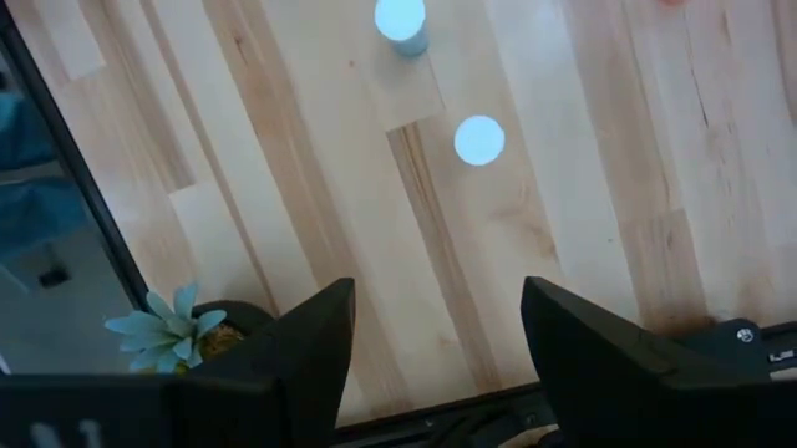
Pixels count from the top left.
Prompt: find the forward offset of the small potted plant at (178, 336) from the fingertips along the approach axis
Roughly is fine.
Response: 0.11 metres

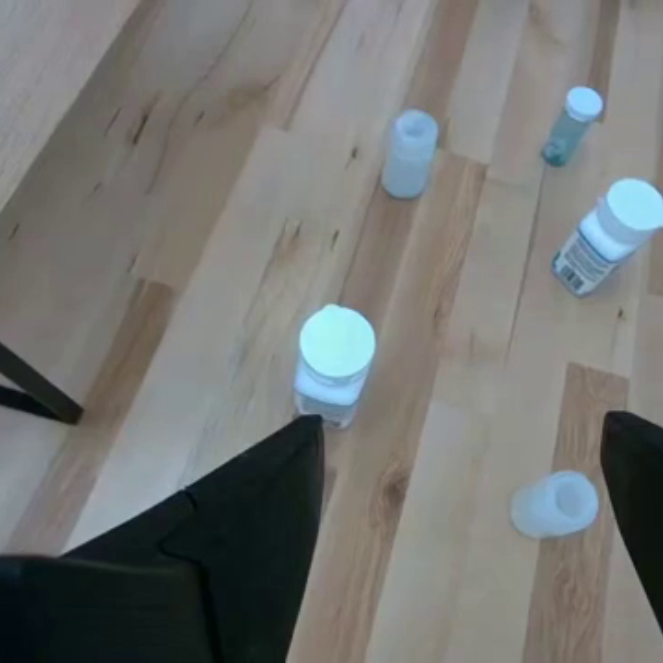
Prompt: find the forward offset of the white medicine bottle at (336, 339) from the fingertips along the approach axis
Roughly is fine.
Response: 0.19 metres

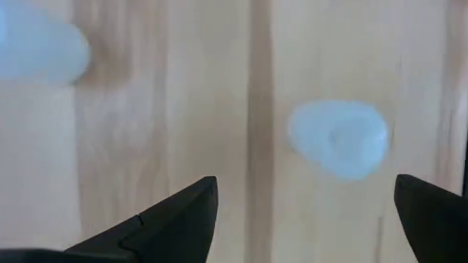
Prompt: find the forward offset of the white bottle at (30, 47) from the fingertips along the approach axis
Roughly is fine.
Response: 0.02 metres

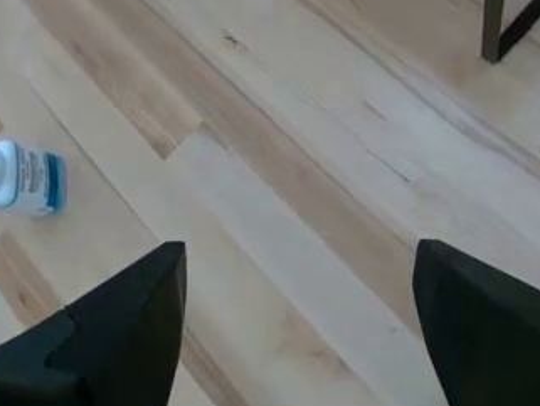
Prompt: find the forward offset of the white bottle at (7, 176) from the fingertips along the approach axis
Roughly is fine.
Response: 0.27 metres

